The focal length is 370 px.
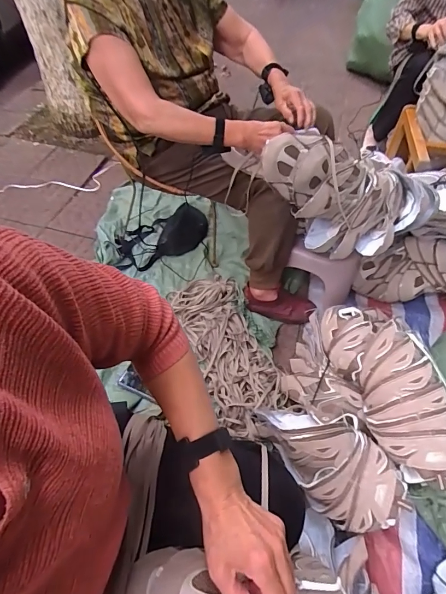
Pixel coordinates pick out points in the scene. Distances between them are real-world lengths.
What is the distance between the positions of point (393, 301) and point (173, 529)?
0.972 m

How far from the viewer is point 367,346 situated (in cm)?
81.9

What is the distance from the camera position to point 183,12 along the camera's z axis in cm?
85.3

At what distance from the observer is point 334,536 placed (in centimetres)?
72.2

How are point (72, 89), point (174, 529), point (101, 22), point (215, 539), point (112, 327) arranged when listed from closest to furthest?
point (112, 327) < point (215, 539) < point (174, 529) < point (101, 22) < point (72, 89)

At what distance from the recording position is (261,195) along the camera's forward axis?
939mm

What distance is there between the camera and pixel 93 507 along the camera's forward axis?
0.287 m

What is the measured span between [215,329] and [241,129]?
1.662 ft

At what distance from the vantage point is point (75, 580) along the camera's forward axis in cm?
26.8

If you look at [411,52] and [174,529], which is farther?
[411,52]

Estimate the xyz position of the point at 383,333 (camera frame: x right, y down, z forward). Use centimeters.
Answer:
(35.5, 8.2, 80.9)

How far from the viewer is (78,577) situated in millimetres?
272

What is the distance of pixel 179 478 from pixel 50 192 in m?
1.226

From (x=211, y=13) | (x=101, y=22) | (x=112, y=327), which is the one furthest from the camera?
(x=211, y=13)

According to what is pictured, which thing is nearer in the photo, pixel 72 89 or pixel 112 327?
pixel 112 327

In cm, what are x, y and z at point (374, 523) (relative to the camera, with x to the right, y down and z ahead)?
(28.5, 42.8, 68.9)

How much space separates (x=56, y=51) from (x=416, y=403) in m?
1.525

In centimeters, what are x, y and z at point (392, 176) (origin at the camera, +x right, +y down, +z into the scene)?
(41.1, -29.2, 88.5)

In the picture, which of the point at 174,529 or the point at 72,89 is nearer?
the point at 174,529

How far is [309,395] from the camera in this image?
88.6 centimetres

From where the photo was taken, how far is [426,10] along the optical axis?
1.415 m

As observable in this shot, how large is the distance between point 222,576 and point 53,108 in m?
1.621

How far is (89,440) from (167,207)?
1207 mm
